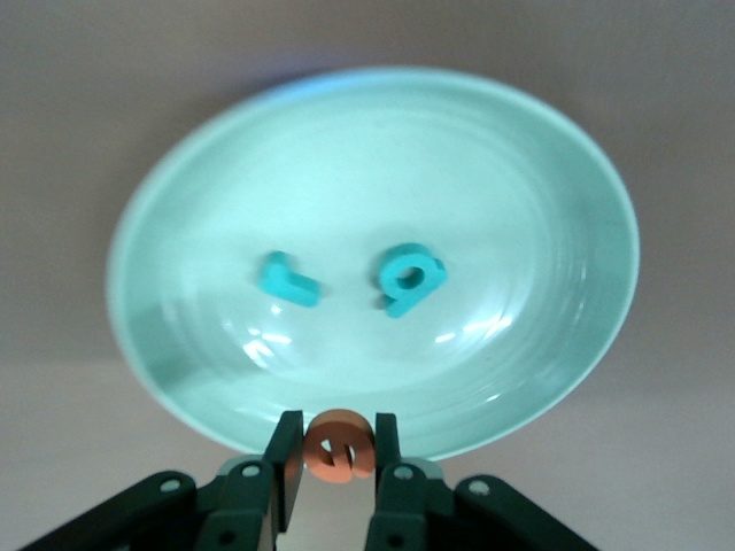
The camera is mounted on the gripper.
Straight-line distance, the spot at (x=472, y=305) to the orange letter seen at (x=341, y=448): 0.088 metres.
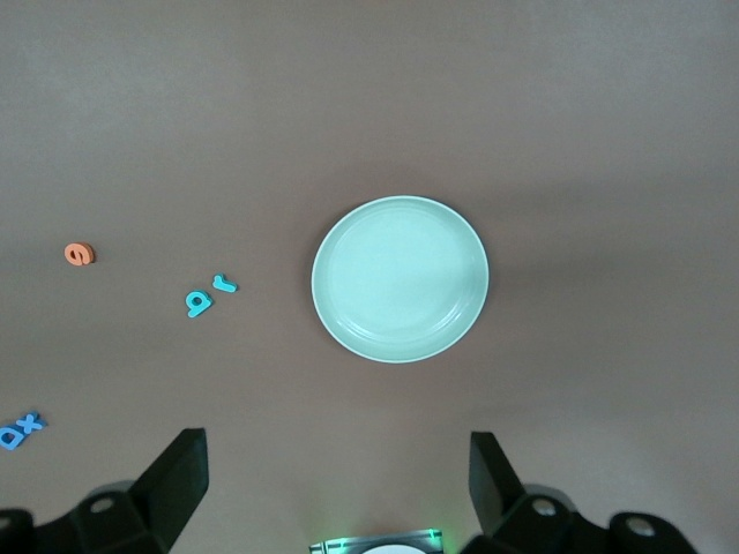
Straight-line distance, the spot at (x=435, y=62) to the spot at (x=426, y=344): 0.310 metres.
